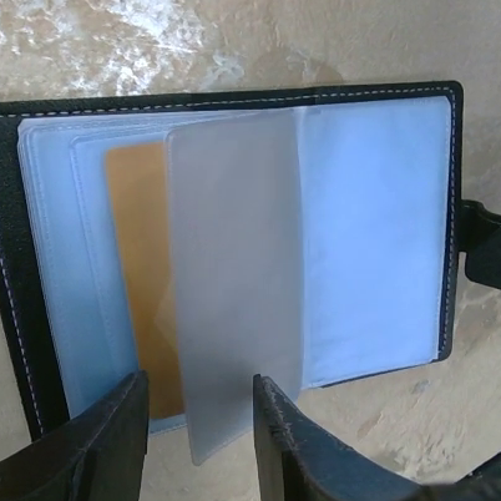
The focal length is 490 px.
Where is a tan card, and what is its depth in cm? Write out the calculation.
Pixel: (136, 249)
Edges: (134, 146), (153, 418)
Size in the image = √((153 - 134)² + (418 - 146)²) = 273 px
Real size ≈ 8.3 cm
Depth = focal length × real size / size in the image = 490 × 8.3 / 273 = 14.9 cm
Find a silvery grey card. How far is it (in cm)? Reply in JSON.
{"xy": [237, 276], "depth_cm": 15.1}
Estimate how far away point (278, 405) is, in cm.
11.3
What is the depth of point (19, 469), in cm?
7.8
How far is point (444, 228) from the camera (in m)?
0.179
